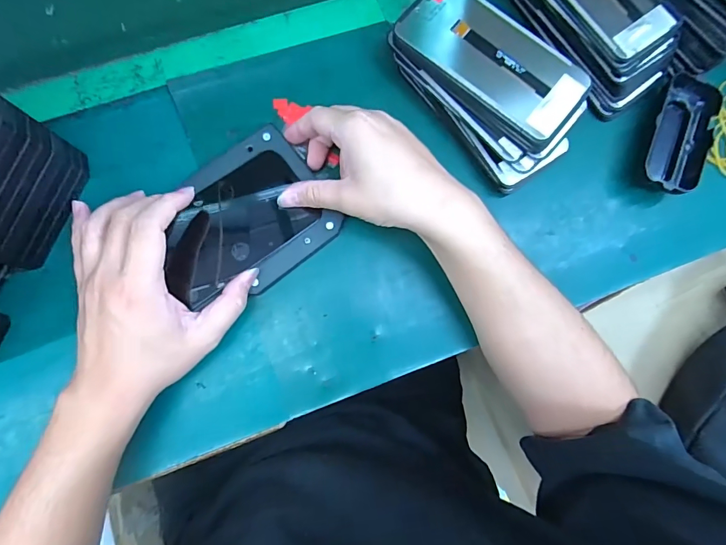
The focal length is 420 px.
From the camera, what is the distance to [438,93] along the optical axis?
1.183ft

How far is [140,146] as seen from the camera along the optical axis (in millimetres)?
358

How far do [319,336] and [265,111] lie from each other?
0.205 meters

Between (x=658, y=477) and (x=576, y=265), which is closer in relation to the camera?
(x=658, y=477)

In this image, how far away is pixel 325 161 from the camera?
1.193 ft

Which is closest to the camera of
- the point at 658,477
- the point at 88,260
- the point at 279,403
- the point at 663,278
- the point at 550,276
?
the point at 658,477

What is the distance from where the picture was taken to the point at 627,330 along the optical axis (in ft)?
1.415

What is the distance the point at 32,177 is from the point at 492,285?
1.111 feet

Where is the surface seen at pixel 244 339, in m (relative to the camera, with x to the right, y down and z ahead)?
(-0.099, 0.057, 0.349)

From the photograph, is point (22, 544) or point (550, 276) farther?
point (550, 276)

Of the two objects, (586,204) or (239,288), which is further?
(586,204)

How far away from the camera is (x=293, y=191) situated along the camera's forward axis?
33.7 cm

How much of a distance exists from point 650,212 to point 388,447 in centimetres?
33.9

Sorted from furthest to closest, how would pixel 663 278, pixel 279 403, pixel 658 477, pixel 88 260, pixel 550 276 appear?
1. pixel 663 278
2. pixel 550 276
3. pixel 279 403
4. pixel 88 260
5. pixel 658 477

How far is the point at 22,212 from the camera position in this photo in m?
0.301

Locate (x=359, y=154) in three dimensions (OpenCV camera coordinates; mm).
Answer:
(-3, -84, 299)

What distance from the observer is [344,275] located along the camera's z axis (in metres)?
0.359

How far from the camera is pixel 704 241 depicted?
0.401 metres

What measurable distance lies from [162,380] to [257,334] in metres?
0.079

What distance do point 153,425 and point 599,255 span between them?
0.409 metres

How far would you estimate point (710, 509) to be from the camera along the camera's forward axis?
0.229 m

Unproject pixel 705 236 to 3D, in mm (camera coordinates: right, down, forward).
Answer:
(329, -35, 400)

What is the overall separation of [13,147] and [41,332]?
182 millimetres
